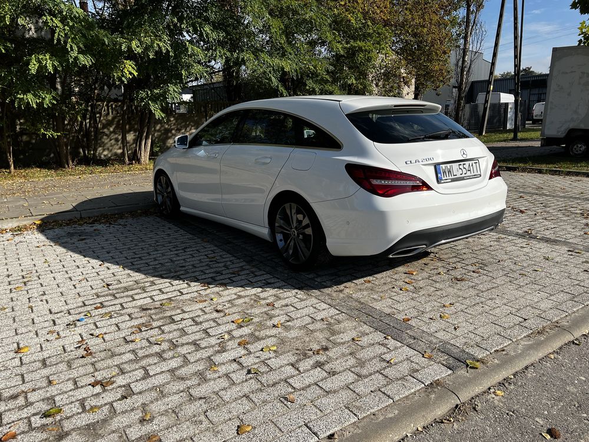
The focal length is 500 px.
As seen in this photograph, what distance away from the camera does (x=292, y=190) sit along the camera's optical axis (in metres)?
4.98

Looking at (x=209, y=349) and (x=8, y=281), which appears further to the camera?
(x=8, y=281)

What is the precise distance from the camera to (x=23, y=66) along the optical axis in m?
11.1

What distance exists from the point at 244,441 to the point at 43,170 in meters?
13.0

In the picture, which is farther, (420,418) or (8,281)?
(8,281)

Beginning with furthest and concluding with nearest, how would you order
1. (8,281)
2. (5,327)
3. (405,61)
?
(405,61)
(8,281)
(5,327)

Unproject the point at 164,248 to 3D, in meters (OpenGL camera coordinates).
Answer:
(-1.62, -0.34, -6.21)

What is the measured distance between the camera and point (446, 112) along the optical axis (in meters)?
34.3

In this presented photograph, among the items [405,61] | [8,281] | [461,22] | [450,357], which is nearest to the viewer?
[450,357]

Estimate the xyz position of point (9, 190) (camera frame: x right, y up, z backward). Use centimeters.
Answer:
(-596, 63, -1045)

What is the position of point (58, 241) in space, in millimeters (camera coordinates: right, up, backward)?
(-3156, -272, -6695)

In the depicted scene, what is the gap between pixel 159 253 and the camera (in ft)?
19.7

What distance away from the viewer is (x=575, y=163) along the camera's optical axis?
43.2 feet

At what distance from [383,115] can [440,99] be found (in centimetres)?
4639

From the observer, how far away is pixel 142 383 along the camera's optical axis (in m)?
3.14

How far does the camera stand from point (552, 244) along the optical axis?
19.7ft

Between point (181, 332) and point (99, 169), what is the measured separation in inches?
442

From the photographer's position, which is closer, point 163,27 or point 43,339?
point 43,339

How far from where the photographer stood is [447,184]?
14.9 feet

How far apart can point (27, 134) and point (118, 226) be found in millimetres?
8530

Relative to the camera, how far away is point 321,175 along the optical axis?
464 cm

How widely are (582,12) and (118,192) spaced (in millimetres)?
12837

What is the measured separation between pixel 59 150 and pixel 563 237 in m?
12.5
